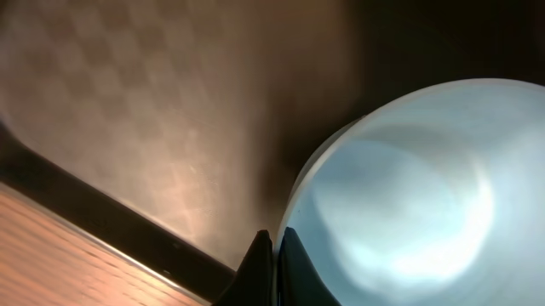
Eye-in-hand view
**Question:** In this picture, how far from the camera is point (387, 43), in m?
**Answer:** The camera is 0.119 m from point (387, 43).

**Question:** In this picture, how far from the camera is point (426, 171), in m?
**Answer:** The camera is 0.125 m from point (426, 171).

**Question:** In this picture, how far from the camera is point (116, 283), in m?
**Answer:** The camera is 0.141 m from point (116, 283).

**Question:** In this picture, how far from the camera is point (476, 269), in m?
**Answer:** The camera is 0.127 m from point (476, 269).

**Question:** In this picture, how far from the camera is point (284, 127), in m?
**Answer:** The camera is 0.125 m from point (284, 127).

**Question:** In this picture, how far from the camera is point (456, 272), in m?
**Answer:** The camera is 0.129 m from point (456, 272).

